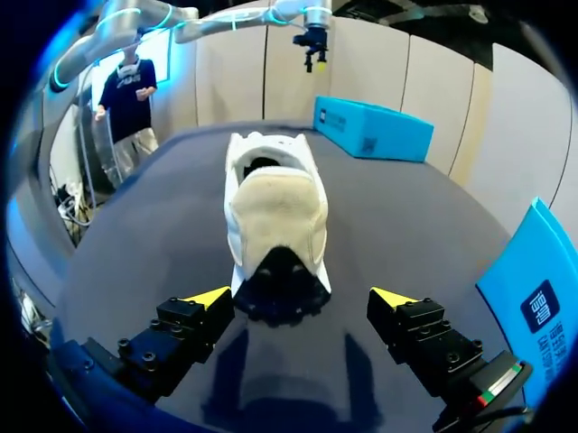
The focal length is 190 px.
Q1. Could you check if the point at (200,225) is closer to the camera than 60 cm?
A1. yes

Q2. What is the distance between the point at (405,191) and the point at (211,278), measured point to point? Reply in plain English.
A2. Just about 37.9 cm.

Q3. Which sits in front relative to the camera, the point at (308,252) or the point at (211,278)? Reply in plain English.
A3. The nearer one is the point at (308,252).

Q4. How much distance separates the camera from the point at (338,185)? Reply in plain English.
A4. 34.3 cm from the camera.

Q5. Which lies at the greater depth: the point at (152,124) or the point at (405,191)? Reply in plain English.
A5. That would be the point at (152,124).

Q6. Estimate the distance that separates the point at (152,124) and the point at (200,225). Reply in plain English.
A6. Roughly 206.5 cm in a straight line.

